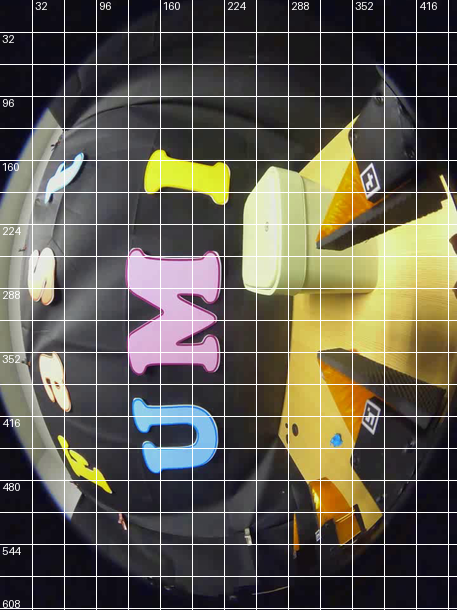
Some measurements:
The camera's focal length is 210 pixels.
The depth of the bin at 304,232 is 9.7 in.
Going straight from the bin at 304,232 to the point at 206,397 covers 21.5 in.
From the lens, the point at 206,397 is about 23.0 in away.
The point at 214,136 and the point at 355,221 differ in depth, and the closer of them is the point at 355,221.
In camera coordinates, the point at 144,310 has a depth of 20.0 in.
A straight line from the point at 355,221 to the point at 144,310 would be 21.4 in long.
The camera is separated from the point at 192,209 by 20.9 in.
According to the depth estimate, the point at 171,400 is 21.4 in from the camera.
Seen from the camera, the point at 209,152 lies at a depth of 20.7 in.
